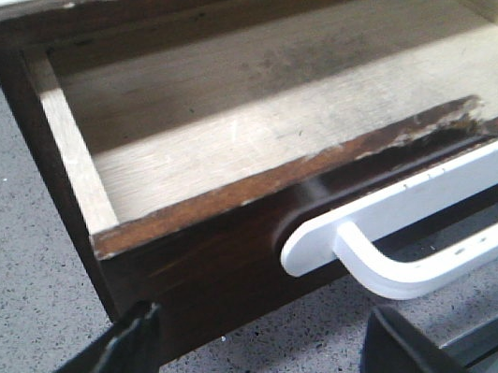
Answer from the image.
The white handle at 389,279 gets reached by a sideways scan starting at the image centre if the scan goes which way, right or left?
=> right
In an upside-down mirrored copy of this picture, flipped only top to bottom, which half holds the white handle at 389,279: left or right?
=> right
